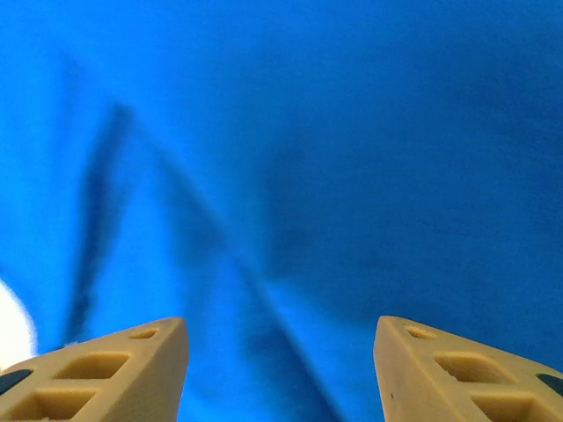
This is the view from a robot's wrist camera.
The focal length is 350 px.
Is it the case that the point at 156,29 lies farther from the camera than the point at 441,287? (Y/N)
Y
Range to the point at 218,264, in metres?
roughly 0.137 m
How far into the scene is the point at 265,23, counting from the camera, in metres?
roughly 0.104 m
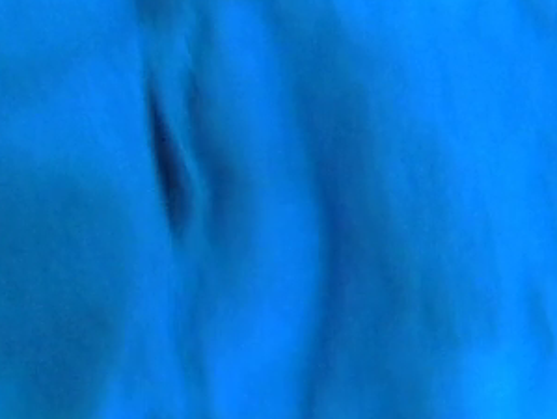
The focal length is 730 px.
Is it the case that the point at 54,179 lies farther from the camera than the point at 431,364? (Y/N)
N
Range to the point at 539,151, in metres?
roughly 0.127 m
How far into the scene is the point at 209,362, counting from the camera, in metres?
roughly 0.110 m
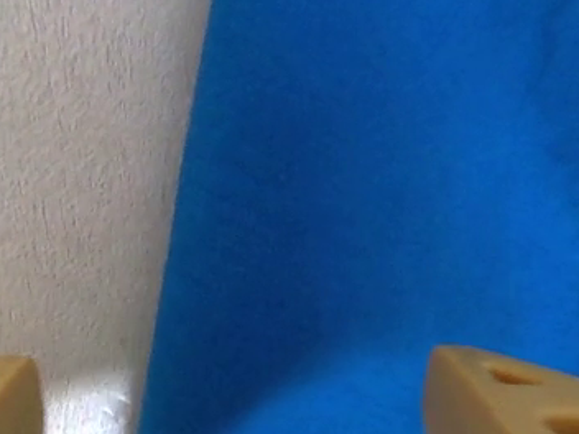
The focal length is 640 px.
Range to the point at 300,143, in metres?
roughly 0.108 m
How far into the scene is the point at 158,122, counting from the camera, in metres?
roughly 0.104 m
